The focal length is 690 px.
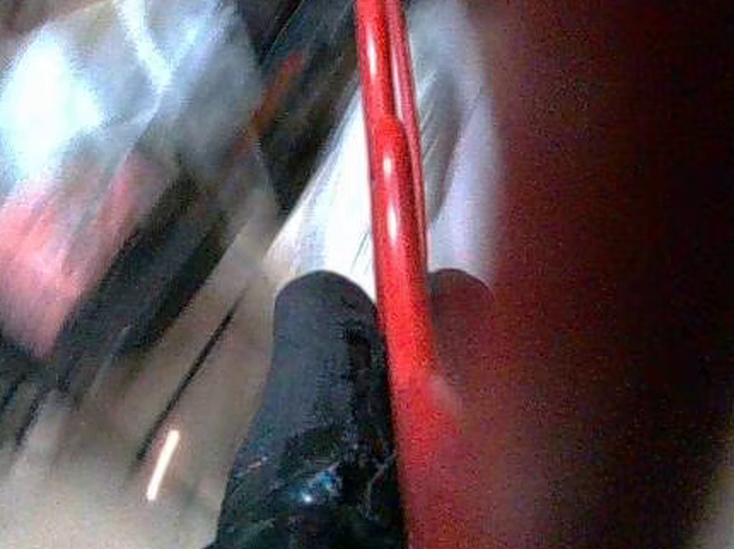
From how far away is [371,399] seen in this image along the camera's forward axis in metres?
0.074

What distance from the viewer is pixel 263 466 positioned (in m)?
0.064

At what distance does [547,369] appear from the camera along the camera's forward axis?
0.118 metres

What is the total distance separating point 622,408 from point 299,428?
3.79 inches

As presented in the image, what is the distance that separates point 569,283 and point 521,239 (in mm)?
12

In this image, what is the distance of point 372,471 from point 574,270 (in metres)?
0.078

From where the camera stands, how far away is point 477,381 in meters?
0.103

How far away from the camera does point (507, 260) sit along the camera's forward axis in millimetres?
124

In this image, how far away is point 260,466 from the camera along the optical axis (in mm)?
64

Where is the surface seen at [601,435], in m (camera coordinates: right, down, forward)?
(0.043, 0.030, 0.130)

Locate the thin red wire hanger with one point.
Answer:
[384, 128]

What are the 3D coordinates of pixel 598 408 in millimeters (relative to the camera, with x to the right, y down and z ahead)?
(43, 25, 129)

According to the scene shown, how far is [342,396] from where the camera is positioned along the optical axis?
0.072 metres

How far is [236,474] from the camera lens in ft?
0.212
